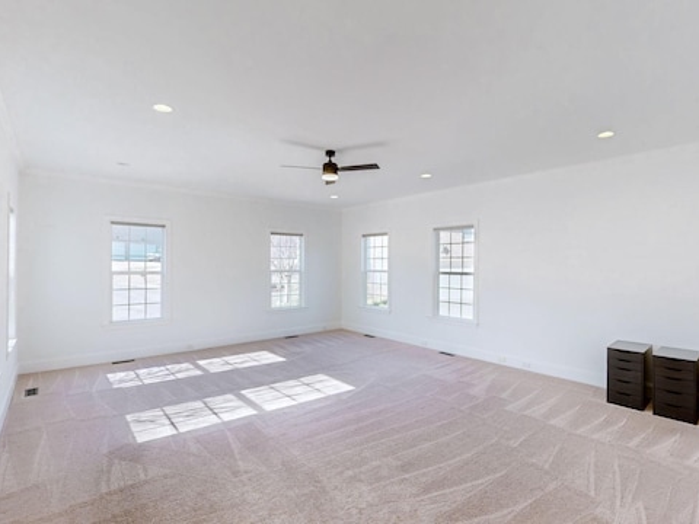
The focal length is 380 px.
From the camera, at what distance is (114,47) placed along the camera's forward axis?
87.3 inches

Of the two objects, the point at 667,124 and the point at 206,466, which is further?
the point at 667,124

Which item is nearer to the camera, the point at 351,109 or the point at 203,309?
the point at 351,109

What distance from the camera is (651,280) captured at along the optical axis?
4.31 metres

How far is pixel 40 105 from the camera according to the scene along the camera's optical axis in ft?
9.93

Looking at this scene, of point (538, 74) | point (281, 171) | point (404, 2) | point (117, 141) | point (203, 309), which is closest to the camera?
point (404, 2)

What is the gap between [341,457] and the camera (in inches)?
117

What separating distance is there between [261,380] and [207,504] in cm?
249

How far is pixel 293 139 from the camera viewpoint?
3.81m

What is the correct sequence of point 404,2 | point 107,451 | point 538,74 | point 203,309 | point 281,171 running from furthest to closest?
point 203,309, point 281,171, point 107,451, point 538,74, point 404,2

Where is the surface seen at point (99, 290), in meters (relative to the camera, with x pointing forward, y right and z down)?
(5.61, -3.72, 0.42)

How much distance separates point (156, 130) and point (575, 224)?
4.97 meters

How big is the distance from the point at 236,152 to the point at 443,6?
294 centimetres

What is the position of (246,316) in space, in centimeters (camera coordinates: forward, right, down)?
(715, -194, 103)

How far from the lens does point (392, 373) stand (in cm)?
520

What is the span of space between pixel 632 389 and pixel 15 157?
7286 millimetres

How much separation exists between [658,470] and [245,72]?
13.4 feet

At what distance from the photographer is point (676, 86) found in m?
2.72

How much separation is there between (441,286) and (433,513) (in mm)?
4614

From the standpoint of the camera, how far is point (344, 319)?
27.9 feet

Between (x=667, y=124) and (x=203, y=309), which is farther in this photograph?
(x=203, y=309)

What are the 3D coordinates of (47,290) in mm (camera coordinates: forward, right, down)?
(5202, -4182, 394)

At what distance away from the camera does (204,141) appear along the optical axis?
12.9ft
